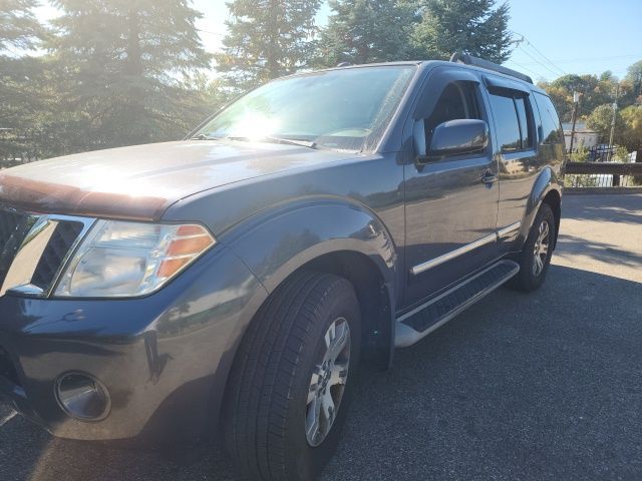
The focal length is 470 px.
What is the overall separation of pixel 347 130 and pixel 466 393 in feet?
5.42

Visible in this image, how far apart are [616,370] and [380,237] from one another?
6.77 ft

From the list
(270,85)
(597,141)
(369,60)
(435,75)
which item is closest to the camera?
(435,75)

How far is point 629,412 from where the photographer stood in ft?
8.52

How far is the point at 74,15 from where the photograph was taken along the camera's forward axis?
42.0 ft

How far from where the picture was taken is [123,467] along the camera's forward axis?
2.03 meters

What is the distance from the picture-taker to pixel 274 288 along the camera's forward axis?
167cm

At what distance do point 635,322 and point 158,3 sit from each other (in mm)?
13694

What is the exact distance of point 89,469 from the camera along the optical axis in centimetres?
202

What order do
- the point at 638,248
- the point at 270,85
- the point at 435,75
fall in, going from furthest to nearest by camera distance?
the point at 638,248 → the point at 270,85 → the point at 435,75

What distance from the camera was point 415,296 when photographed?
8.85ft

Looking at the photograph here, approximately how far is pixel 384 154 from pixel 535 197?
7.86ft

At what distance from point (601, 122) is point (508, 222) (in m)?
49.5

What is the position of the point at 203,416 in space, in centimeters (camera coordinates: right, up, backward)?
(-38, -57, -154)

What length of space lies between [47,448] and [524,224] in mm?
3722

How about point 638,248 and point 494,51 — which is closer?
point 638,248

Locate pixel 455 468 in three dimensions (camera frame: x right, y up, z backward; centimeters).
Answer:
(60, -102, -212)

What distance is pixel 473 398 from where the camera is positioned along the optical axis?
106 inches

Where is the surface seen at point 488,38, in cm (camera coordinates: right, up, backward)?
(597, 723, -1695)

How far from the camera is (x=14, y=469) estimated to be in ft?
6.59

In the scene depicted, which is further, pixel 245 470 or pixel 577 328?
pixel 577 328

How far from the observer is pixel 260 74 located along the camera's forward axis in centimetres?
1641

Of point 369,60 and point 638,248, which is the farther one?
point 369,60
